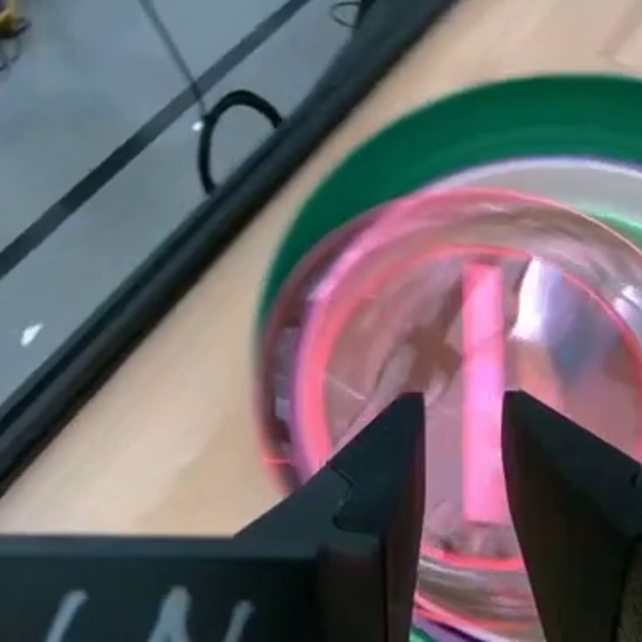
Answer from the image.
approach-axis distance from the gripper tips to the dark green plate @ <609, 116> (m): 0.195
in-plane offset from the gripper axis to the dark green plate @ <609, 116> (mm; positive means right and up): +84, +56
